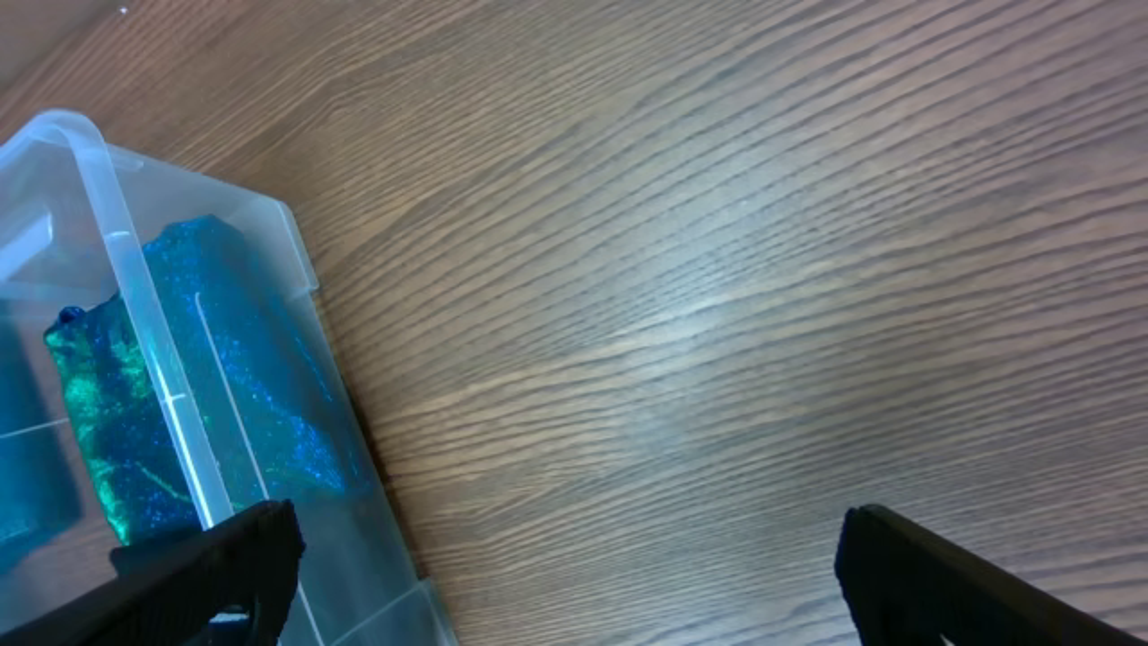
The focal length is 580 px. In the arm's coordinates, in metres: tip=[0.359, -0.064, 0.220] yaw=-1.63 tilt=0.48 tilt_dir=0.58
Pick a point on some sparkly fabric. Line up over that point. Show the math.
Sparkly fabric: pixel (273, 413)
Going straight down, the gripper lands at: (700, 366)
Offset right in the image ≈ -0.222 m
Offset up in the image ≈ -0.027 m
Image right, in the arm's axes = (cos(yaw), sin(yaw)) = (cos(-1.63), sin(-1.63)) = (-0.059, -0.998)
Image up, in the arm's axes = (-sin(yaw), cos(yaw)) = (0.998, -0.059)
Move = offset right × image right + offset up × image up = -0.222 × (-0.059, -0.998) + (-0.027) × (0.998, -0.059) = (-0.014, 0.223) m
Target = tip + move = (0.359, -0.064) + (-0.014, 0.223) = (0.345, 0.159) m
Distance to move = √((-0.014)² + 0.223²) = 0.223 m
Lined up before the move (within 0.02 m)? 0.223 ≥ 0.02, so no
